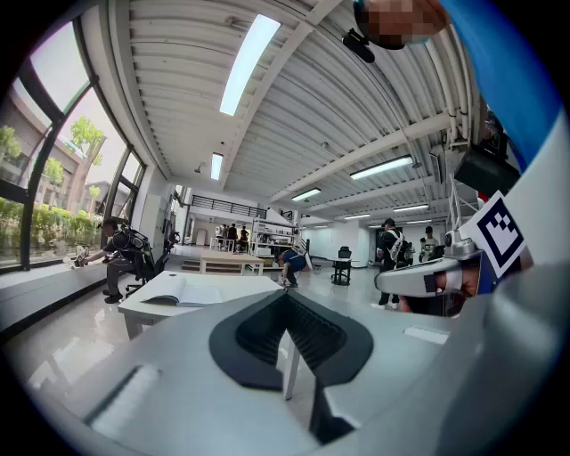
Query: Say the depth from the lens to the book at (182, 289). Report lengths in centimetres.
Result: Estimated at 53.0 cm.
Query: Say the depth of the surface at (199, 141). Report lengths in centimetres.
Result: Estimated at 221.9 cm.
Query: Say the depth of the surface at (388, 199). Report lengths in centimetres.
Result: Estimated at 397.3 cm.
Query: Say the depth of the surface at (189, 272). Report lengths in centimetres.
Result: Estimated at 314.7 cm.
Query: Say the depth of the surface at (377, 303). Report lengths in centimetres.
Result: Estimated at 235.3 cm.
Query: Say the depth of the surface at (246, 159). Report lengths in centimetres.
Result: Estimated at 292.9 cm.
